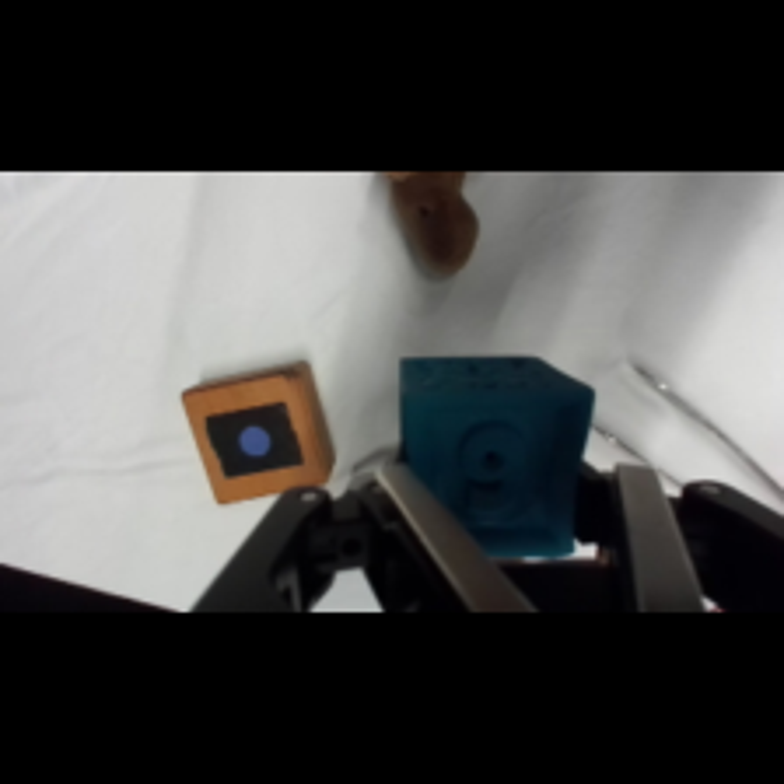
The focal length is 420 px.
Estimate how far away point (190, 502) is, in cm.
35.4
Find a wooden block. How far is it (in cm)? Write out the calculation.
Location: (264, 435)
Opposite edges: (199, 450), (322, 420)
Size in the image = sqrt((322 - 199)**2 + (450 - 420)**2) = 127 px
Physical size ~ 9.1 cm
Depth = focal length * physical size / size in the image = 420 * 9.1 / 127 = 30.1 cm
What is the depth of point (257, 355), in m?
0.327
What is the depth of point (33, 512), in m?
0.357
